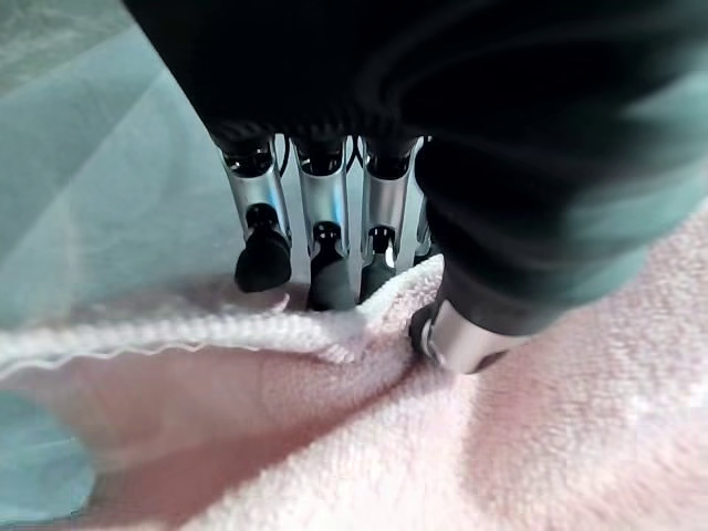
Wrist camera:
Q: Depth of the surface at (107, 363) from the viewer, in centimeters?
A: Somewhere near 16.5 centimeters.
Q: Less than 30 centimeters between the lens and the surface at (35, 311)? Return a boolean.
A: true
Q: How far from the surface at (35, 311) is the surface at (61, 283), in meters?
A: Roughly 0.018 meters.
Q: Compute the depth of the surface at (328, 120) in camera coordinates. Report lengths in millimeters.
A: Roughly 78 millimeters.
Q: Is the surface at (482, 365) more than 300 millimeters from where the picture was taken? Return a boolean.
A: false
